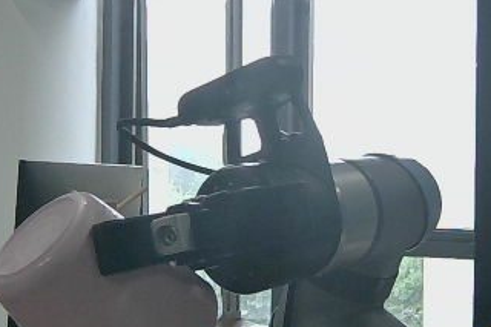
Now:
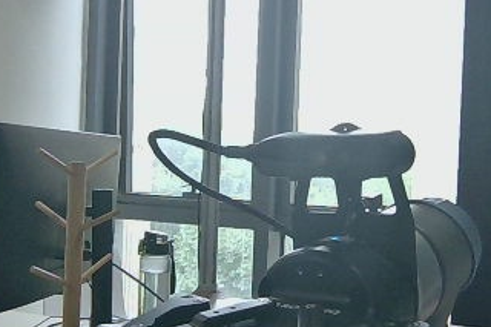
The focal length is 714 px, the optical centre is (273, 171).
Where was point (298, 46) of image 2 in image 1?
[311, 68]
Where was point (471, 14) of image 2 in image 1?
[484, 31]
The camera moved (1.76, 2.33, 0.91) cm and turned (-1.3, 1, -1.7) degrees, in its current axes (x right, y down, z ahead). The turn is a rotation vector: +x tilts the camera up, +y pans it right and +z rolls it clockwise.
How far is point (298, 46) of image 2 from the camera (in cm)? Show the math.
In image 1: (311, 68)
Lens distortion: small
Corrected for the turn = (311, 68) rotated by (1.3, -1, 1.7) degrees = (302, 52)
Parallax in y = 52 - 46 = 6 px, too small to triangulate
Estimated depth ≈ 309.8 cm
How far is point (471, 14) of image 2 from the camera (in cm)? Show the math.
In image 1: (484, 31)
Lens distortion: small
Corrected for the turn = (484, 31) rotated by (1.3, -1, 1.7) degrees = (476, 21)
Parallax in y = 21 - 14 = 7 px, too small to triangulate
Estimated depth ≈ 244.9 cm
